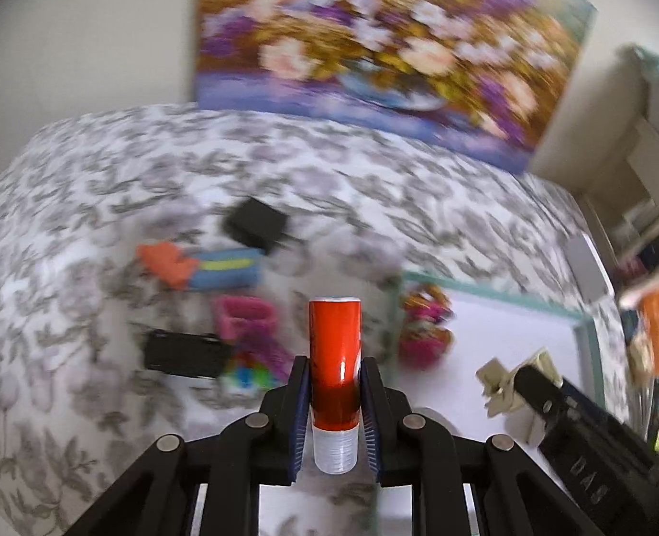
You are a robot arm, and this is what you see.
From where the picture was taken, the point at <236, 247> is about 28.1 cm away.
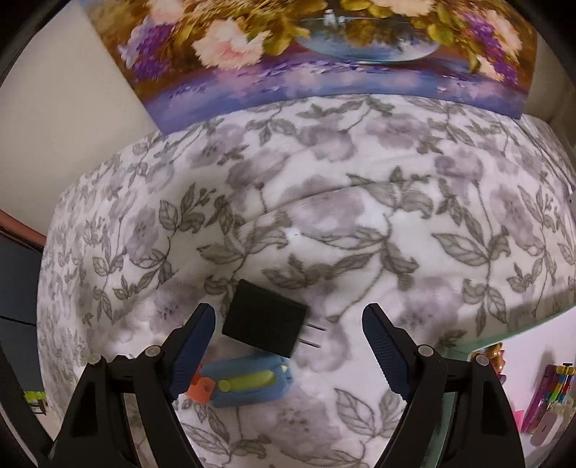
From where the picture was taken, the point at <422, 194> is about 16.1 cm away.
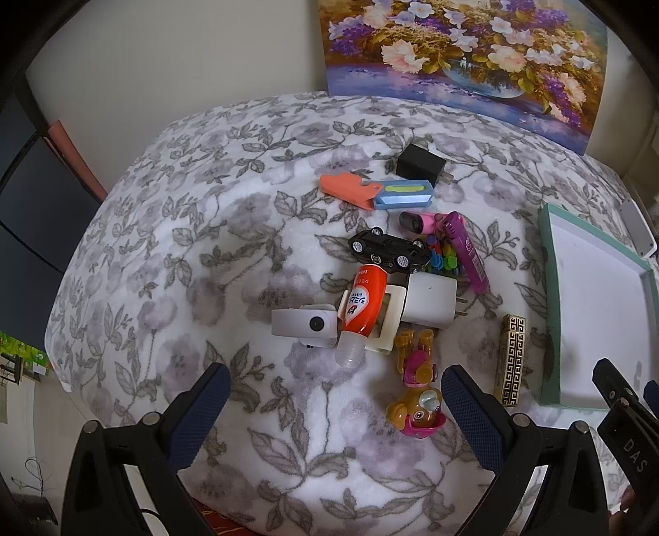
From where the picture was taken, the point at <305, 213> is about 27.3 cm away.
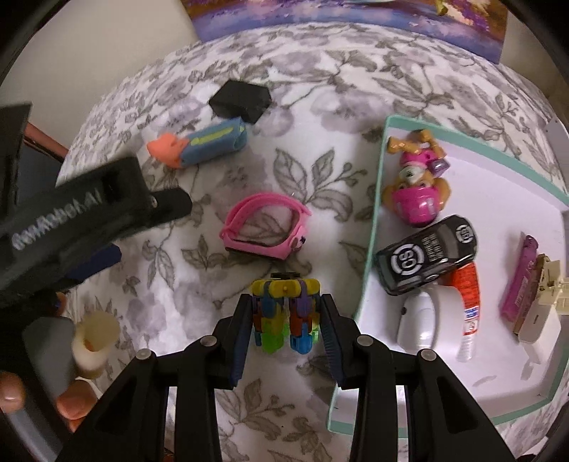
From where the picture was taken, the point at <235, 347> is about 7.5 cm away.
